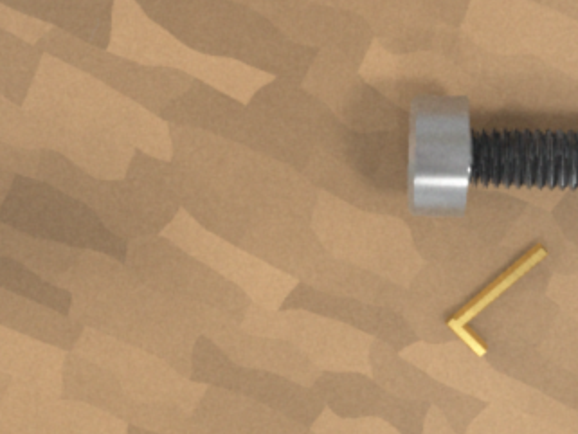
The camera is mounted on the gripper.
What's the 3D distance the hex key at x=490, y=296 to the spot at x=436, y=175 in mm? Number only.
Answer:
51
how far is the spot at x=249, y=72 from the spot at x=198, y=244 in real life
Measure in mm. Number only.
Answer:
50
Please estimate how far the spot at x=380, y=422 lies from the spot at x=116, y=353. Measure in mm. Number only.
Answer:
81
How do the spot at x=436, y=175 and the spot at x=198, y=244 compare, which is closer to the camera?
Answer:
spot at x=436, y=175
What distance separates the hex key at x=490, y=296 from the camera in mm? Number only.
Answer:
236
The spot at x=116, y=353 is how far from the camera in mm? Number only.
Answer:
262
